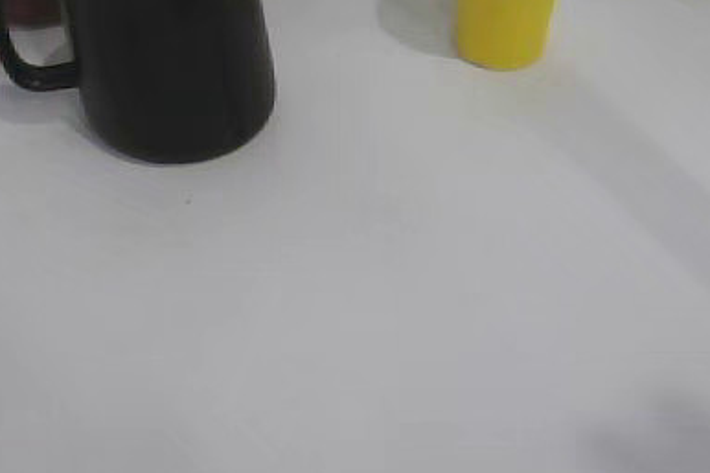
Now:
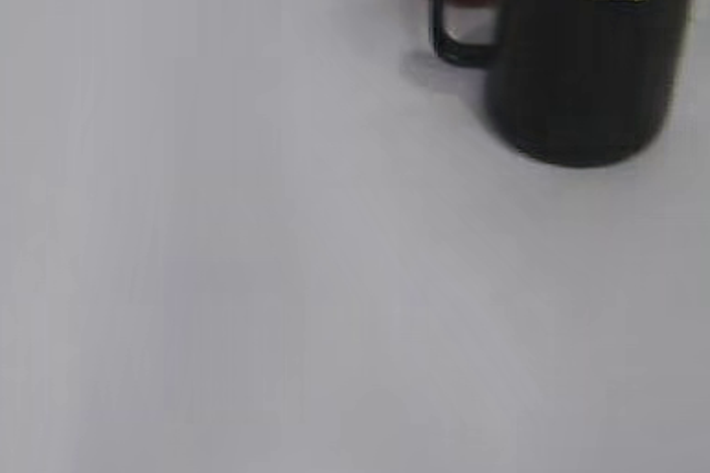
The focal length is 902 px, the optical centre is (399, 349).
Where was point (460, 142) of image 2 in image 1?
[76, 168]
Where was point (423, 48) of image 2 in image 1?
[4, 81]
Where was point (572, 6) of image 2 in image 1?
[133, 4]
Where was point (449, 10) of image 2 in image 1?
[18, 35]
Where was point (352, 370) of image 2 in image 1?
[24, 443]
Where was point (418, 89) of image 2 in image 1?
[13, 124]
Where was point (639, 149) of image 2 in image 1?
[259, 128]
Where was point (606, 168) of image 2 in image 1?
[232, 155]
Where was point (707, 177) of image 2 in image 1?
[330, 138]
